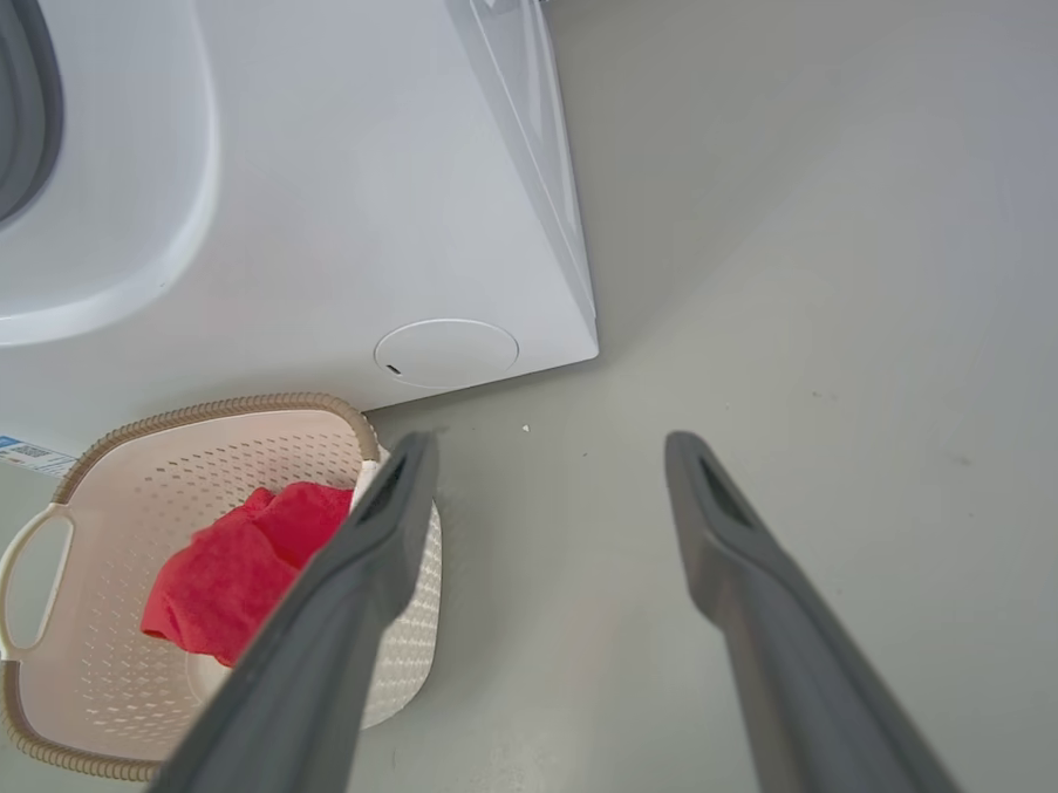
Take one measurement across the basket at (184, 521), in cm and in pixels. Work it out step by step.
True size ≈ 29.0 cm
Edge pixels: (18, 746), (278, 395)
Apparent size = √((278 − 18)² + (746 − 395)²) = 437 px
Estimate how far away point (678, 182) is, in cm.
59.0
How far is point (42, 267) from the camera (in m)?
0.36
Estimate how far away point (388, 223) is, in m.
0.33
